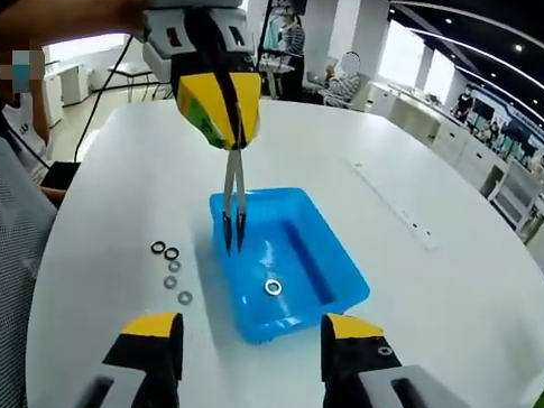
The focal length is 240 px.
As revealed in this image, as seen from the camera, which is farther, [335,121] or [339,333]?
[335,121]

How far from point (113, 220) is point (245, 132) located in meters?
0.254

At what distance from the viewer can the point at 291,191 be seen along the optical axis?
0.306 m

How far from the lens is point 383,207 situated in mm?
412

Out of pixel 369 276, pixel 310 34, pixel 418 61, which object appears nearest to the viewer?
pixel 369 276

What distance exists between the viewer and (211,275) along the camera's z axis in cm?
24.4

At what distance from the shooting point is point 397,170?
0.565m

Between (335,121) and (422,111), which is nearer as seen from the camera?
(335,121)

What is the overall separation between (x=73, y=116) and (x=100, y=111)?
476 millimetres

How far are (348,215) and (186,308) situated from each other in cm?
27.9

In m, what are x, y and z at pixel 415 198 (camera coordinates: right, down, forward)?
(0.328, -0.013, 0.470)

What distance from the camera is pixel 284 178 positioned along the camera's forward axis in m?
0.421

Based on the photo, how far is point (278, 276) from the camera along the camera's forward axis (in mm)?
257

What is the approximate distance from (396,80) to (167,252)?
563.3 centimetres

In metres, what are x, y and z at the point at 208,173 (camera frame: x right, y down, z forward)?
(-0.109, -0.053, 0.394)

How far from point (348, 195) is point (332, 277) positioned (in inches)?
8.29

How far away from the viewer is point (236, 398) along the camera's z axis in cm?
14.8

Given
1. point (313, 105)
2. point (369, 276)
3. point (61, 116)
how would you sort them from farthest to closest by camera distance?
point (61, 116) → point (313, 105) → point (369, 276)

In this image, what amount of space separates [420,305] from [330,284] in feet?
0.469

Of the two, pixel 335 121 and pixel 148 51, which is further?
pixel 335 121

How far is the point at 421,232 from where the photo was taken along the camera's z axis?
0.376 metres

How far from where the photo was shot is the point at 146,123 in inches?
20.65

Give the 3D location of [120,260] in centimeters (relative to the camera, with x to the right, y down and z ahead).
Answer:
(-17.3, 6.5, 22.8)
